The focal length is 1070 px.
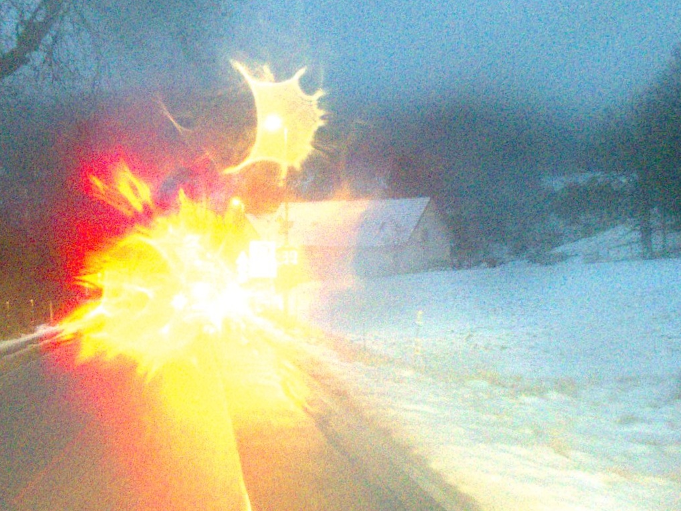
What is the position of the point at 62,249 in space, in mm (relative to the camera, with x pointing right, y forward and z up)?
(-12839, 48795, 281)

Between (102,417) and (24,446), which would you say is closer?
(24,446)

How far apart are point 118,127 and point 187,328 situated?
5687 mm

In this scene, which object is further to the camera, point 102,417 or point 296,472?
point 102,417

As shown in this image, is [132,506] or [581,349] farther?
[581,349]

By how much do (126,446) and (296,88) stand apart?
1639 inches

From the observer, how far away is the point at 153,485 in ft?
24.1

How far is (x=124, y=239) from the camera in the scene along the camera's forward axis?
224 ft

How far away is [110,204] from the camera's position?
69.3 metres

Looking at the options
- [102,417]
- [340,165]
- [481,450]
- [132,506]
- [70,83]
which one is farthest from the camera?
[340,165]

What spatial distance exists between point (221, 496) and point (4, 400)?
24.0 ft

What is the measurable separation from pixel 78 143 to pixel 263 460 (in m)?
63.0

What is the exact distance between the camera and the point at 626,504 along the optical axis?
7021 millimetres

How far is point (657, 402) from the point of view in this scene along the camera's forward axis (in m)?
13.6

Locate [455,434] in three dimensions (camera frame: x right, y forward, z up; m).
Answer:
(1.02, 9.70, -1.53)

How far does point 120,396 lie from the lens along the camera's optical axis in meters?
13.2

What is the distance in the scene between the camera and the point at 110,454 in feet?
28.6

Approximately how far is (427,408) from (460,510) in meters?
5.41

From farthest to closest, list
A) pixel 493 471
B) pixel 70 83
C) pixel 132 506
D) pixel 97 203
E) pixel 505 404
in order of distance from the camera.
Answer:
pixel 97 203
pixel 70 83
pixel 505 404
pixel 493 471
pixel 132 506

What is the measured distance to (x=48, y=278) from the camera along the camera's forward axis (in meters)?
49.3

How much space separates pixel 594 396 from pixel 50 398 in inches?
281

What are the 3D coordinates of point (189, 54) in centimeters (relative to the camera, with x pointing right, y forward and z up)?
(-391, 2772, 497)

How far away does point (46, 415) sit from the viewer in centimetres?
1143
